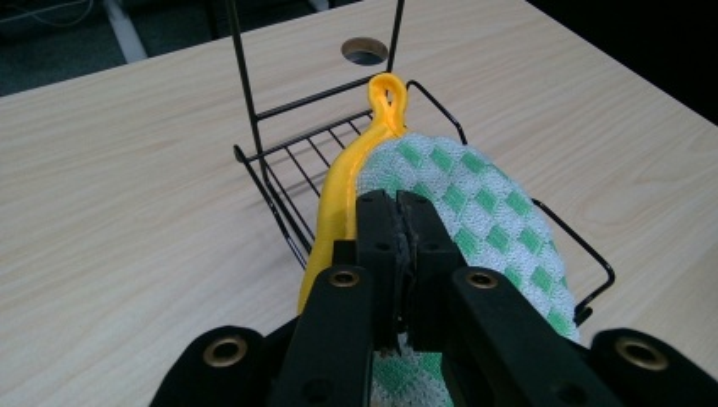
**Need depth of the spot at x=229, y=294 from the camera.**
232 mm

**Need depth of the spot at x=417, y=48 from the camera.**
394 mm

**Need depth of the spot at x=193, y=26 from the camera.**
1411 mm

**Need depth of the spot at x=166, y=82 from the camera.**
333 mm

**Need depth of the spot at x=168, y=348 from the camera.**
212 mm

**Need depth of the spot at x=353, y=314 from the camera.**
63 mm

